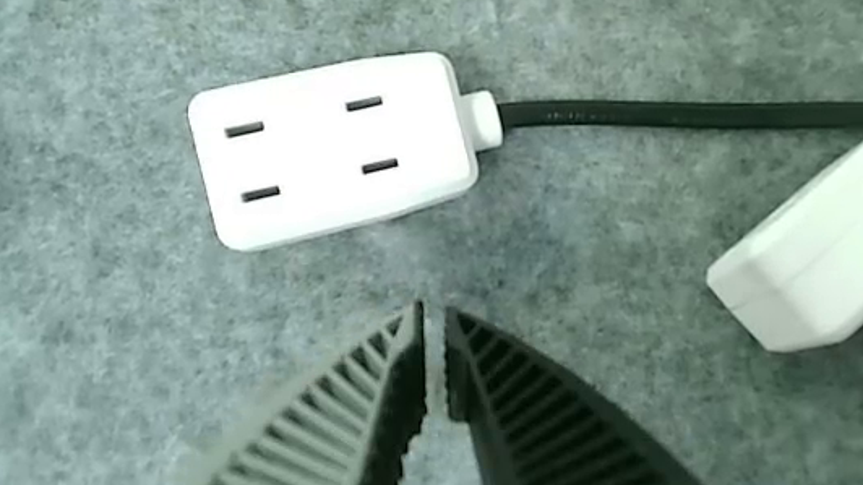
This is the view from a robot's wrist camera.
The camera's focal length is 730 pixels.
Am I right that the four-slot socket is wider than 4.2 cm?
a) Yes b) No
b
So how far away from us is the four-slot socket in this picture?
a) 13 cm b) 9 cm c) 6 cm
a
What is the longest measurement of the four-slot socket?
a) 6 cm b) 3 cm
a
